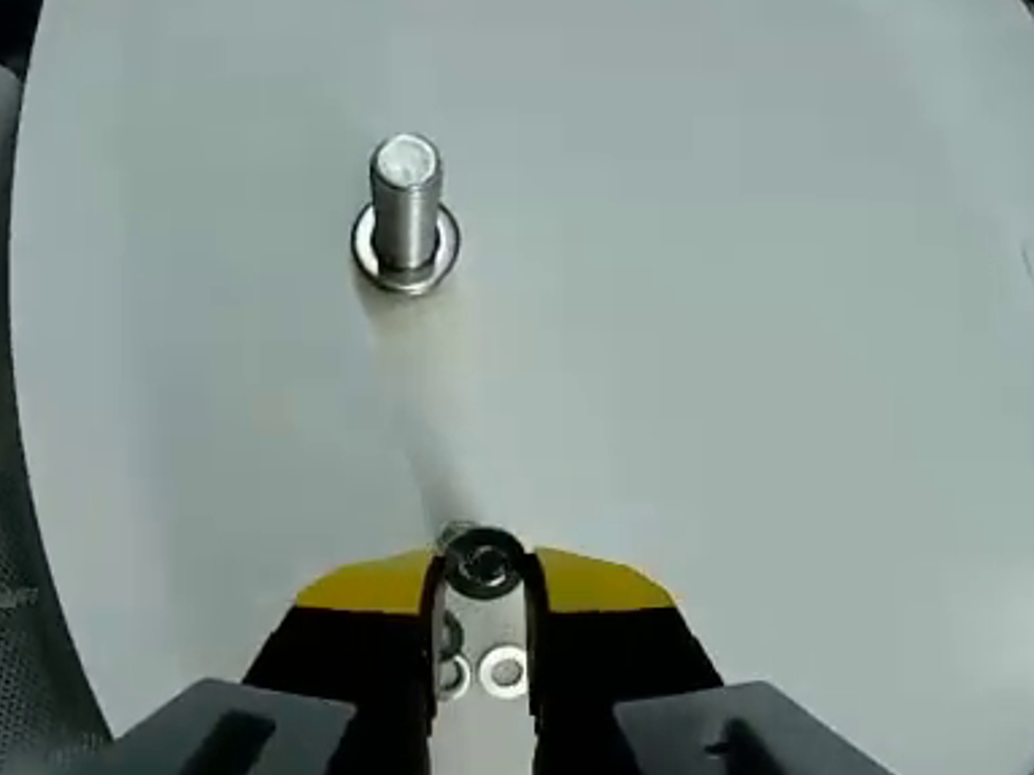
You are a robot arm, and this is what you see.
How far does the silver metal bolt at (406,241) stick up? Roughly 66 mm.
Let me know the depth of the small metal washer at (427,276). Roughly 186 mm.
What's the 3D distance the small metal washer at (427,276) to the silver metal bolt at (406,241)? Roughly 20 mm.
